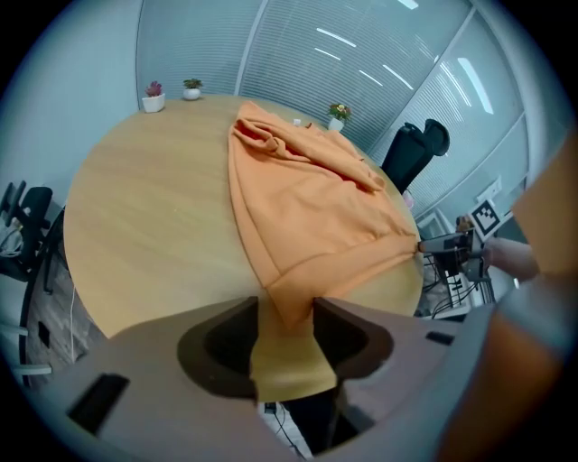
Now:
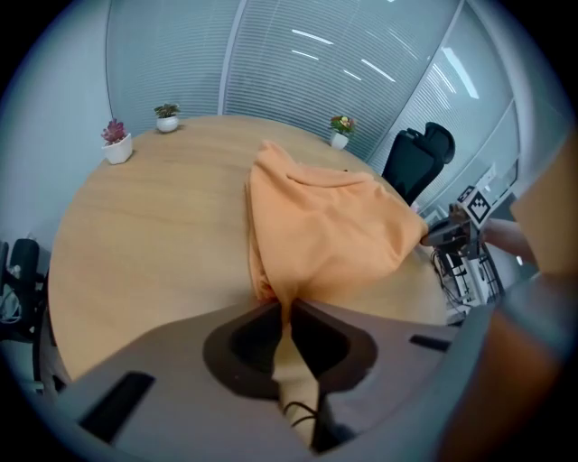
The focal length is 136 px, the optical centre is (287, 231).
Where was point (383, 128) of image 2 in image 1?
[385, 124]
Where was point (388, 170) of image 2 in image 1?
[387, 164]
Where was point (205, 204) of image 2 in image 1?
[211, 132]
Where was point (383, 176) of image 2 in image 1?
[381, 168]
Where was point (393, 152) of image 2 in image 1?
[393, 147]
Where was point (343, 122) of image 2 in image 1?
[340, 109]
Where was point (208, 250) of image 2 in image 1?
[206, 147]
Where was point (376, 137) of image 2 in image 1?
[378, 132]
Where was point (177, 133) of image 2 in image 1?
[198, 102]
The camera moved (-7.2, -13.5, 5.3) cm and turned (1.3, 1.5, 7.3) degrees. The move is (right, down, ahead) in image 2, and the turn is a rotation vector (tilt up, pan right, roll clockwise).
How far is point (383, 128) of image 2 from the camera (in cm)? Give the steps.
Same point in image 1: (385, 124)
Lens distortion: too large to triangulate
Estimated depth: about 69.6 cm
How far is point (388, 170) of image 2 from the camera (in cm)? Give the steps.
Same point in image 1: (387, 164)
Lens distortion: too large to triangulate
Estimated depth: about 79.4 cm
